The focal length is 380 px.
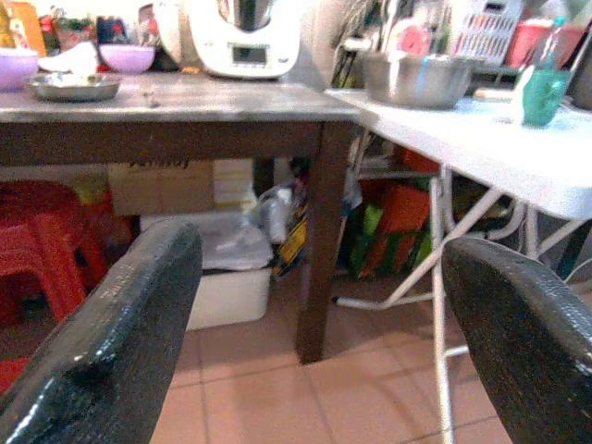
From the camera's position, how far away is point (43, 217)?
2.565ft

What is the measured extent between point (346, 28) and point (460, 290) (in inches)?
48.65

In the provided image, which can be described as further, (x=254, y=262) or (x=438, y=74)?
(x=254, y=262)

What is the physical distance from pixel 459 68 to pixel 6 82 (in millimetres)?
862

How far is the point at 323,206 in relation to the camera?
82.5 cm

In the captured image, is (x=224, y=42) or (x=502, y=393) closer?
(x=502, y=393)

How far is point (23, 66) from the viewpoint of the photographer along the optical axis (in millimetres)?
672

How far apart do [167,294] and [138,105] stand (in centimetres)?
63.7

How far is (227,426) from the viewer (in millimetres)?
883

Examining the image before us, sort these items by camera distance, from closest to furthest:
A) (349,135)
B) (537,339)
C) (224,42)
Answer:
1. (537,339)
2. (349,135)
3. (224,42)

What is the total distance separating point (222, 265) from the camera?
1042 millimetres

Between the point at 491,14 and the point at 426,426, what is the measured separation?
1110mm

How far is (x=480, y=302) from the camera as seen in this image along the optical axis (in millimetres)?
83

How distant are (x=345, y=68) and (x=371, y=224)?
519 mm

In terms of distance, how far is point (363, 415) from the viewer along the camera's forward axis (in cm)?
92.1

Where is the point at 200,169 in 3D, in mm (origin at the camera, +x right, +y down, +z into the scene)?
(-309, -153, 1153)

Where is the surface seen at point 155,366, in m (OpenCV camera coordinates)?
(-0.028, 0.028, 0.072)

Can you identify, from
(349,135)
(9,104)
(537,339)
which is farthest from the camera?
(349,135)

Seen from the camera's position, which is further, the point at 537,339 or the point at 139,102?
the point at 139,102

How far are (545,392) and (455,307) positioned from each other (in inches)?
1.29

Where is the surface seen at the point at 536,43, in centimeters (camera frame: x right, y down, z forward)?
(70.7, -52.6, 112.1)

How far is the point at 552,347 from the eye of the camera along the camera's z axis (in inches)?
2.42

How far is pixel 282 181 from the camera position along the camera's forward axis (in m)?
1.437
